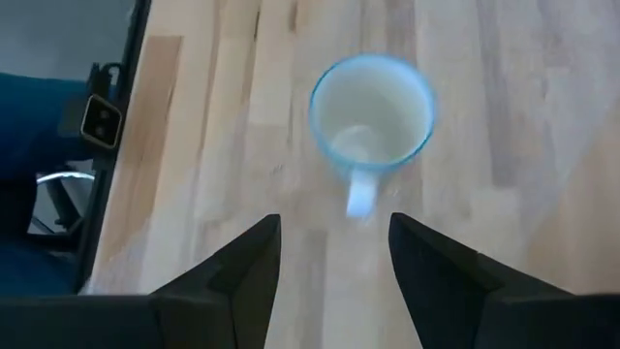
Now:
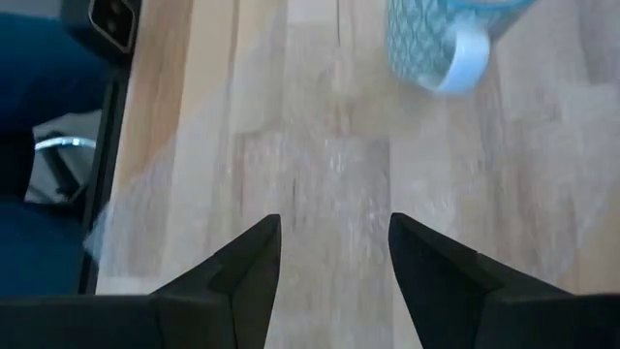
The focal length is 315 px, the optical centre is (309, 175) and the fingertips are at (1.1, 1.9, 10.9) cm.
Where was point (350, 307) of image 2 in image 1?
out of view
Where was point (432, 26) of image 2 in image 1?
[341, 165]
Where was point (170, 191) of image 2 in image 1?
[141, 273]
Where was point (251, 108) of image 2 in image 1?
[213, 199]
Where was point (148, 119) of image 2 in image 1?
[128, 204]
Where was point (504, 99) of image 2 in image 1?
[424, 199]
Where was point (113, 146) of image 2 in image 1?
[98, 226]
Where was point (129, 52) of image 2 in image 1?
[115, 147]
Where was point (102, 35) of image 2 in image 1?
[91, 141]
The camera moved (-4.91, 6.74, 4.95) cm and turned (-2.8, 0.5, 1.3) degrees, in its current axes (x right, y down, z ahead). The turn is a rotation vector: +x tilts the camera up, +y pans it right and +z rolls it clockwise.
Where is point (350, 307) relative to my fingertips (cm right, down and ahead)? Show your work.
Match in image 1: out of view, so can't triangulate
Depth by eye ≈ 22.8 cm
Right of the camera = (x - centre x) * depth / focal length = (350 - 309) * 22.8 / 315 = 3.0 cm
Down from the camera = (y - centre y) * depth / focal length = (307 - 175) * 22.8 / 315 = 9.6 cm
From the fingertips = (right, down, depth) - fingertips = (3.0, 9.6, 22.8) - (1.1, 1.9, 10.9) = (1.9, 7.7, 11.9) cm
Between the fingers? no
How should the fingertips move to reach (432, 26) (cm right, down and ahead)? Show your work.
Match in image 1: (341, 165)
Lens distortion: small
With the camera's turn undone = (341, 165) rotated by (2.8, -0.5, -1.3) degrees = (338, 149)
Shift in y = 149 - 26 = 123 px
Pixels from centre = 149 - 175 = -26 px
Depth = (focal length * move down - pixels from centre * move ahead) / shift = (315 * 6.74 - (-26) * 4.95) / 123 = (2123.1 - (-128.7)) / 123 = 2251.8 / 123 = 18.3 cm
Right of the camera = (x - centre x) * depth / focal length = (432 - 309) * 18.3 / 315 = 7.1 cm
Down from the camera = (y - centre y) * depth / focal length = (26 - 175) * 18.3 / 315 = -8.7 cm
From the fingertips = (right, down, depth) - fingertips = (7.1, -8.7, 18.3) - (1.1, 1.9, 10.9) = (6.0, -10.6, 7.4) cm
Between the fingers? no
